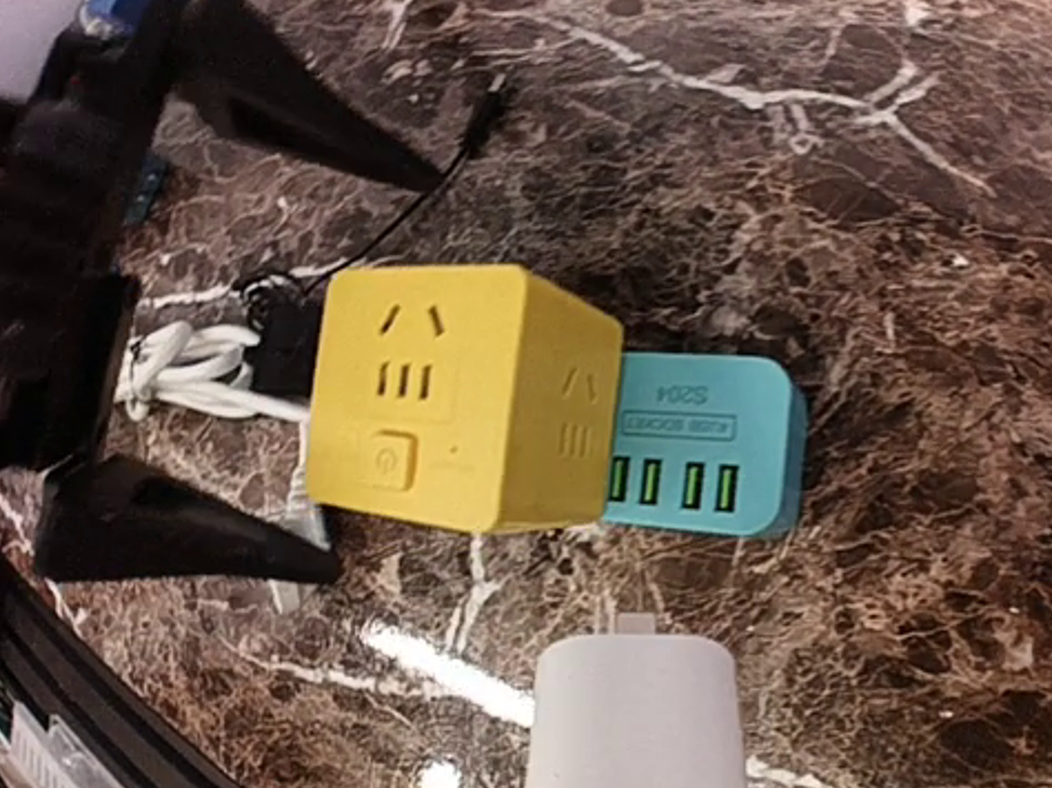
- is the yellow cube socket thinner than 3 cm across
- No
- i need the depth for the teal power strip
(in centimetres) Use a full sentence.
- The distance between the lens and the teal power strip is 20.5 cm.
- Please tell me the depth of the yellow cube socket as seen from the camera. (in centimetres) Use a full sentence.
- Along the camera's viewing axis, the yellow cube socket is 16.3 cm out.
